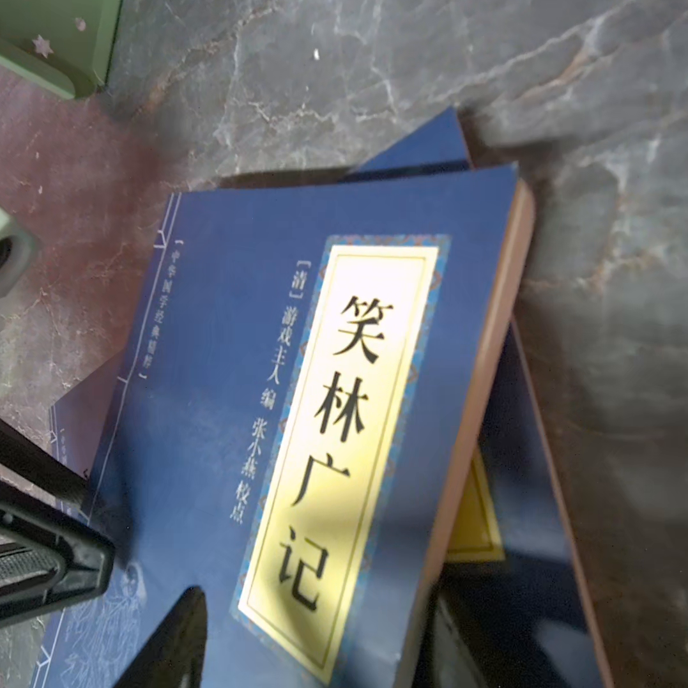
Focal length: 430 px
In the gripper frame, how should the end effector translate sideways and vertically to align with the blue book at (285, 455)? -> 0.7 cm to the left; 2.1 cm up
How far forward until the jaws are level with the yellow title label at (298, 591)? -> About 0.6 cm
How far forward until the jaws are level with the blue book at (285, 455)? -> About 2.8 cm
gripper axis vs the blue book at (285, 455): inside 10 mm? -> No
